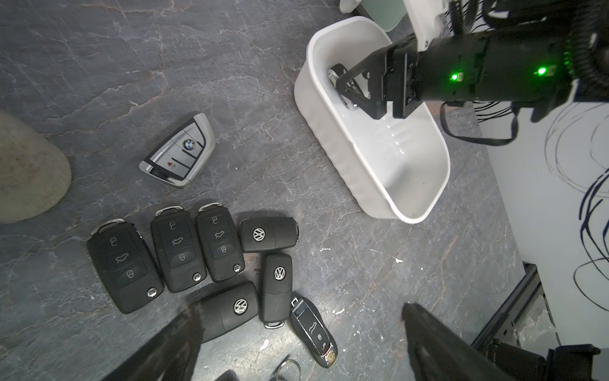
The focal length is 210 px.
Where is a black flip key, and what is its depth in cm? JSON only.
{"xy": [265, 233], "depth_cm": 22.3}
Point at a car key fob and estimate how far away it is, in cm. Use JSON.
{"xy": [117, 248], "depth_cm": 16.6}
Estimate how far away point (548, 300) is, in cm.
54.2
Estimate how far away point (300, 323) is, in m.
0.22
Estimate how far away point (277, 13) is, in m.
0.30
